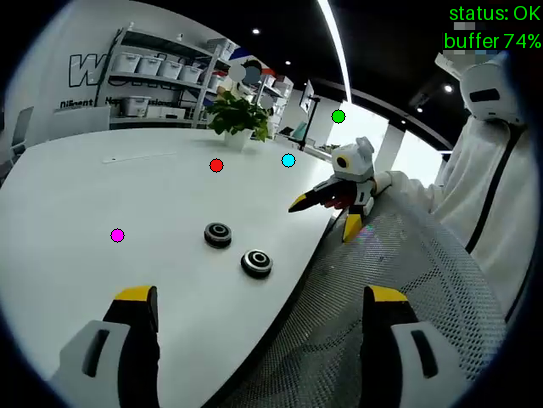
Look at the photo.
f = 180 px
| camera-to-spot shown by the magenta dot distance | 0.210m |
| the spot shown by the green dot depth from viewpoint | 4.811m |
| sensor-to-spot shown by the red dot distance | 0.662m |
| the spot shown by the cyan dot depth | 1.208m |
